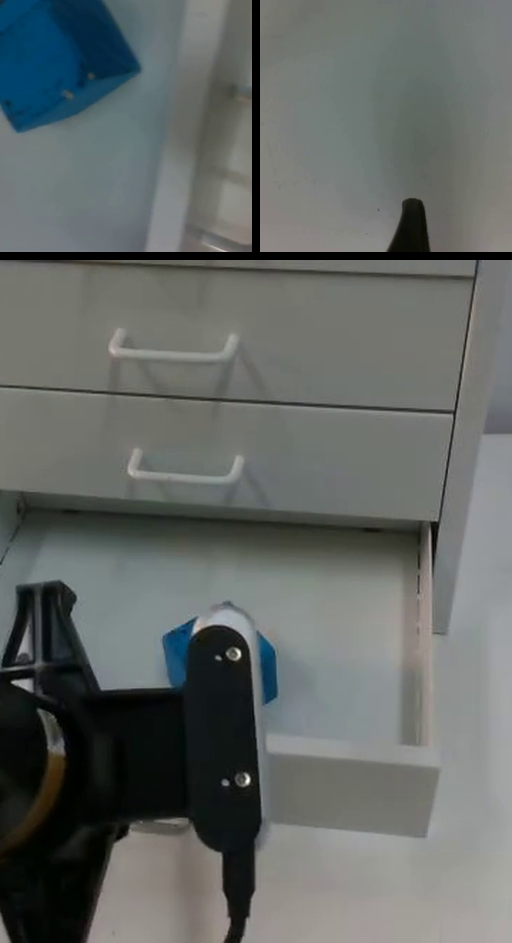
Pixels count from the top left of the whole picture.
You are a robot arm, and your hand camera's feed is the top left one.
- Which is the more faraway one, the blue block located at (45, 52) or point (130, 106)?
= point (130, 106)
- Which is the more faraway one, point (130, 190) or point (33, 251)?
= point (33, 251)
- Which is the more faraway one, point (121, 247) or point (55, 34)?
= point (121, 247)
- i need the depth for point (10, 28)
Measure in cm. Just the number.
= 16.6
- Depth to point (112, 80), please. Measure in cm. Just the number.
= 18.1
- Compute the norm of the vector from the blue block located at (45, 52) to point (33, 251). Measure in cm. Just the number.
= 16.0
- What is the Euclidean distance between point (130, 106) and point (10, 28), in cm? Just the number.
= 7.5
